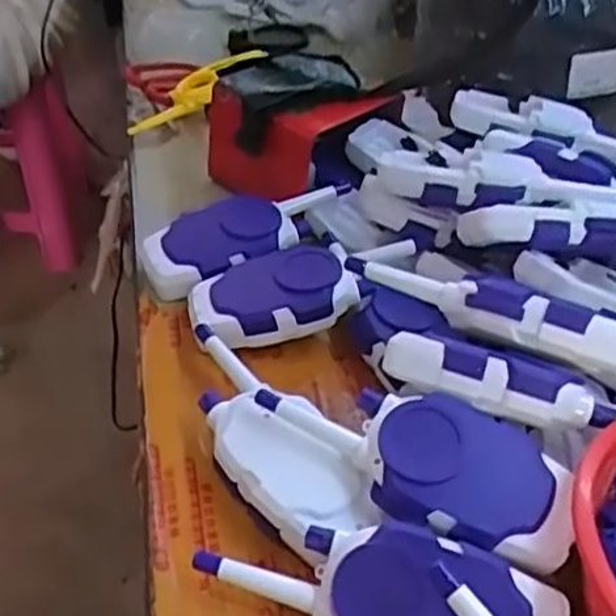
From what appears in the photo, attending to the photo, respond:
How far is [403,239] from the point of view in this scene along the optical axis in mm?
545

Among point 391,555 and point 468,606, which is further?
point 391,555

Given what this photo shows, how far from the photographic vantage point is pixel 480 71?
70.0 centimetres

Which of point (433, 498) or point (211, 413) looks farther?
point (211, 413)

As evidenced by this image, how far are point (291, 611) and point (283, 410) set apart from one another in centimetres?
10.1

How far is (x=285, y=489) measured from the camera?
40.6cm

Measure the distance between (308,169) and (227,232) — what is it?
10.8 centimetres

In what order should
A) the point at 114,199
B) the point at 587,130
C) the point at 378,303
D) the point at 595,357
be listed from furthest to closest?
1. the point at 114,199
2. the point at 587,130
3. the point at 378,303
4. the point at 595,357

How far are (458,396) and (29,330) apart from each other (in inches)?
47.68

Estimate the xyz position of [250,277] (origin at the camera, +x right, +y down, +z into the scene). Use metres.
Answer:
(-0.039, -0.021, 0.529)

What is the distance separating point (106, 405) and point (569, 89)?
0.862 m

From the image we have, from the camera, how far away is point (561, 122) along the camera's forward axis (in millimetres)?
618

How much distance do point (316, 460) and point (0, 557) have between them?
33.69 inches

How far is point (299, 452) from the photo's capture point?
42.1 cm

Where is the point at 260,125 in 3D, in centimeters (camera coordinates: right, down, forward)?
(-3.7, -14.0, 59.6)

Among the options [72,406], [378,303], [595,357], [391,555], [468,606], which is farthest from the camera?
[72,406]

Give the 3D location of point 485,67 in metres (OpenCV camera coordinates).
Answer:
(0.157, -0.213, 0.698)

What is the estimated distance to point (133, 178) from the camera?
0.718 metres

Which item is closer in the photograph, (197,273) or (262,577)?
(262,577)

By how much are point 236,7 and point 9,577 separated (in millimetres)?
823

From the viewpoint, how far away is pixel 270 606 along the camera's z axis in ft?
1.264

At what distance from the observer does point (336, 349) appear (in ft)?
1.765

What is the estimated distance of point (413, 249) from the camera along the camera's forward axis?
0.541 meters
